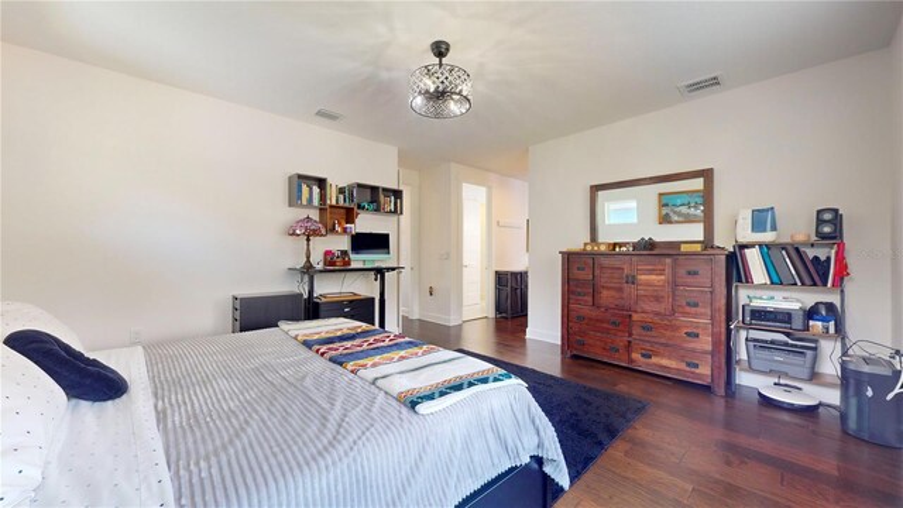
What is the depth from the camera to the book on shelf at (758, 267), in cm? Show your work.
Opposite edges: (750, 247), (762, 284)
Physical span parallel to the image plane ≈ 29.4 cm
Apparent span = √((762 - 750)² + (284 - 247)²) = 39 px
Focal length ≈ 360 px
Distance from the camera = focal length · physical span / apparent span = 360 · 29.4 / 39 = 271.4 cm
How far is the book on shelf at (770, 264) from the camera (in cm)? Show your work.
Opposite edges: (763, 244), (777, 285)
Physical span parallel to the image plane ≈ 32.0 cm
Apparent span = √((777 - 763)² + (285 - 244)²) = 43 px
Distance from the camera = focal length · physical span / apparent span = 360 · 32.0 / 43 = 267.9 cm
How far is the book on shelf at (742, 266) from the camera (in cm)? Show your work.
Opposite edges: (738, 245), (745, 283)
Physical span parallel to the image plane ≈ 30.2 cm
Apparent span = √((745 - 738)² + (283 - 245)²) = 39 px
Distance from the camera = focal length · physical span / apparent span = 360 · 30.2 / 39 = 278.8 cm
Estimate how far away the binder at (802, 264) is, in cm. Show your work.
Opposite edges: (793, 246), (813, 285)
Physical span parallel to the image plane ≈ 31.8 cm
Apparent span = √((813 - 793)² + (285 - 246)²) = 44 px
Distance from the camera = focal length · physical span / apparent span = 360 · 31.8 / 44 = 260.2 cm
